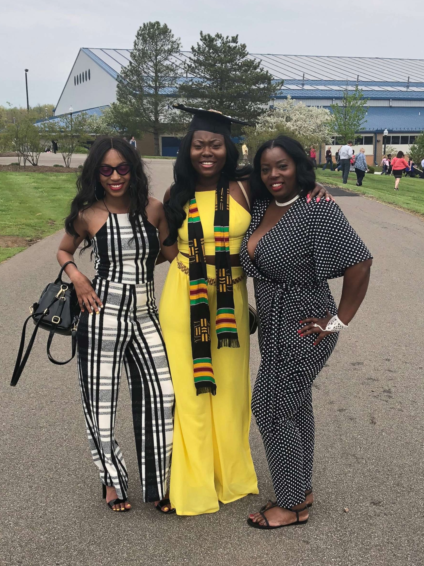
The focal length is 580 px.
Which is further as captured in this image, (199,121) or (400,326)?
(400,326)

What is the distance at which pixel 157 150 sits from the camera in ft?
179

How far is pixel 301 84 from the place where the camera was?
203 feet

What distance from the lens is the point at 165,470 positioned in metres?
3.09

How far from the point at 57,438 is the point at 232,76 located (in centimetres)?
4539

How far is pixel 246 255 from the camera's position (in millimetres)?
2894

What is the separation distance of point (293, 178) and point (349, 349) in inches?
126

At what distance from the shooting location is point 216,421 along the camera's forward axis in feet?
10.1

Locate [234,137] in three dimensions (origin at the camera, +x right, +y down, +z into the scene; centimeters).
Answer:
(106, -685, 2733)

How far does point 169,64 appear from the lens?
5457 cm

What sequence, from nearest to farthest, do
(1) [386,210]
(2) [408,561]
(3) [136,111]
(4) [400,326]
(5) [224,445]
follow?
(2) [408,561]
(5) [224,445]
(4) [400,326]
(1) [386,210]
(3) [136,111]

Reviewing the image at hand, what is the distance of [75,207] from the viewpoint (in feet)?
9.95

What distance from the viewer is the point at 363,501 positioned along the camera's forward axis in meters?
3.13

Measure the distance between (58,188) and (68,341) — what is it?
15.3m

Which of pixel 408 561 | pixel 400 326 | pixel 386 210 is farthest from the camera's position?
pixel 386 210

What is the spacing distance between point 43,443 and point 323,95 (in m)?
59.6

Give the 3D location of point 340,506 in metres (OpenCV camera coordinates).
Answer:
(0.69, 1.20, 3.09)

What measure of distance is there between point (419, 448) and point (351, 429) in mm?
477

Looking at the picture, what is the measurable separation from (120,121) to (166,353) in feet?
170

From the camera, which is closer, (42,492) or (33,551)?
(33,551)

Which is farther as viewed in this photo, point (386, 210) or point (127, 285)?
point (386, 210)

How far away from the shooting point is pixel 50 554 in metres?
2.71

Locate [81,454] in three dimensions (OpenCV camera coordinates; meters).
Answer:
(-0.83, 1.09, 3.69)
